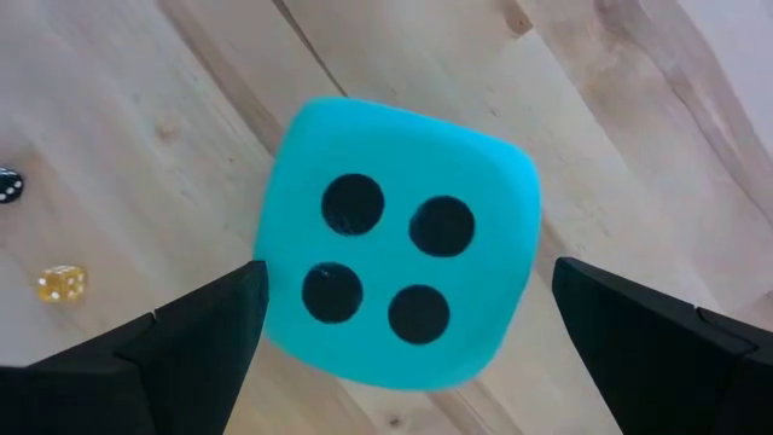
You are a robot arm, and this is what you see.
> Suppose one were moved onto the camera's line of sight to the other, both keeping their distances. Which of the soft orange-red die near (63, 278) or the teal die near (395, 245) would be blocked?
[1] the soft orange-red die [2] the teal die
1
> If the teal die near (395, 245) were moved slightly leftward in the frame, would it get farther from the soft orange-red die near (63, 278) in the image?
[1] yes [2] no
2
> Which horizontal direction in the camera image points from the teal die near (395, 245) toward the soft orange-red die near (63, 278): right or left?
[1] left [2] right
1
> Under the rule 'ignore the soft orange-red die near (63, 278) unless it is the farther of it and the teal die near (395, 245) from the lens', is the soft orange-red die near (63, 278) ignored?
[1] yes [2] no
2
